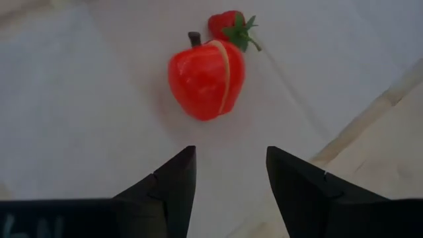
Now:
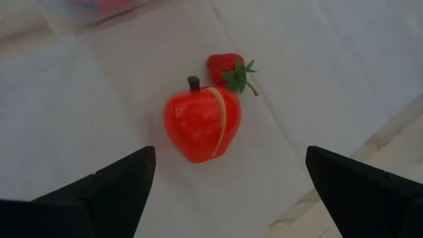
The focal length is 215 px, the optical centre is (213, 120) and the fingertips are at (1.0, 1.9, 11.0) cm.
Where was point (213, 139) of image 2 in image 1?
[219, 94]
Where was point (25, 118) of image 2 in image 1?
[33, 90]
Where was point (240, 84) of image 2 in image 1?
[242, 42]
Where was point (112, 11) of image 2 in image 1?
out of view
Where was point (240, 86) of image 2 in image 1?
[243, 45]
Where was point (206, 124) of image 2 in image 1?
[210, 79]
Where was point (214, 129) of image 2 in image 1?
[219, 84]
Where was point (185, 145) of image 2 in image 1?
[191, 103]
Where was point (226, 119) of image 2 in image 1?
[230, 72]
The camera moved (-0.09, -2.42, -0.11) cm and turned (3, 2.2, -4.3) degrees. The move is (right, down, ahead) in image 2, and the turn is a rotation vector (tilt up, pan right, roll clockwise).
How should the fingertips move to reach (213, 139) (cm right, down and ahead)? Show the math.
Match in image 1: (219, 94)
Lens distortion: small
Without the rotation = (219, 94) rotated by (-3, -2.2, 4.3) degrees = (212, 106)
Disparity in y = 106 - 139 = -33 px
Pixels from centre = 106 - 120 = -14 px
Depth = (focal length * move down - pixels from centre * move ahead) / disparity = (215 * (-2.42) - (-14) * (-0.11)) / (-33) = (-520.3 - 1.54) / (-33) = -521.84 / (-33) = 15.8 cm
Right of the camera = (x - centre x) * depth / focal length = (213 - 213) * 15.8 / 215 = 0.0 cm
Down from the camera = (y - centre y) * depth / focal length = (139 - 120) * 15.8 / 215 = 1.4 cm
Offset = (right, down, depth) - fingertips = (0.0, 1.4, 15.8) - (1.0, 1.9, 11.0) = (-1.0, -0.5, 4.8) cm
Between the fingers? no
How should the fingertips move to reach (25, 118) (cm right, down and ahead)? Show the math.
Match in image 1: (33, 90)
Lens distortion: small
Without the rotation = (33, 90) rotated by (-3, -2.2, 4.3) degrees = (22, 87)
Disparity in y = 87 - 118 = -31 px
Pixels from centre = 87 - 120 = -33 px
Depth = (focal length * move down - pixels from centre * move ahead) / disparity = (215 * (-2.42) - (-33) * (-0.11)) / (-31) = (-520.3 - 3.63) / (-31) = -523.93 / (-31) = 16.9 cm
Right of the camera: about -15.0 cm
Down from the camera: about -0.2 cm
Offset = (right, down, depth) - fingertips = (-15.0, -0.2, 16.9) - (1.0, 1.9, 11.0) = (-16.0, -2.1, 5.9) cm
Between the fingers? no
